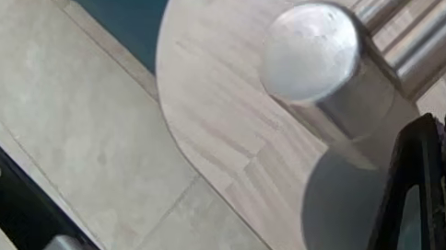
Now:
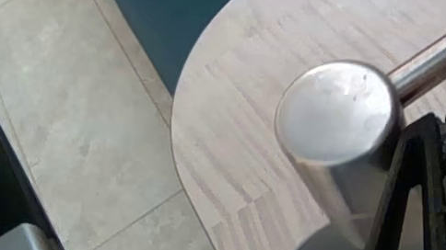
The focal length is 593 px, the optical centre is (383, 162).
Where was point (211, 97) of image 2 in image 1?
[189, 72]
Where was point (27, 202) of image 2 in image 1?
[55, 218]
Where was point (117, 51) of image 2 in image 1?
[102, 55]
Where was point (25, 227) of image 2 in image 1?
[59, 239]
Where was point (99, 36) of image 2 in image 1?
[81, 46]
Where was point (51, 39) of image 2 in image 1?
[37, 62]
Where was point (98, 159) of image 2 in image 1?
[117, 164]
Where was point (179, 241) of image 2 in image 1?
[214, 219]
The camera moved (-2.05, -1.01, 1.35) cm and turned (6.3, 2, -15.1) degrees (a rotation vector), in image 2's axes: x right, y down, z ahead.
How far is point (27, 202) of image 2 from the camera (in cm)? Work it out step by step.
Match in image 1: (55, 218)
Lens distortion: small
With the camera's turn undone = (55, 218) rotated by (-6.3, -2, 15.1) degrees = (13, 192)
Parallax in x = 13 − 27 = -14 px
Pixels from centre = 13 − 383 = -370 px
Depth = (focal length × move right − pixels from centre × move ahead) / parallax = (593 × (-2.05) − (-370) × 1.35) / (-14) = (-1215.65 − (-499.5)) / (-14) = -716.15 / (-14) = 51.2 cm
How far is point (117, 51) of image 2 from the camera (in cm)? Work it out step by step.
Match in image 1: (102, 55)
Lens distortion: small
With the camera's turn undone = (102, 55) rotated by (-6.3, -2, 15.1) degrees = (112, 48)
Parallax in x = 112 − 117 = -5 px, too small to triangulate
Depth by eye ≈ 161.4 cm
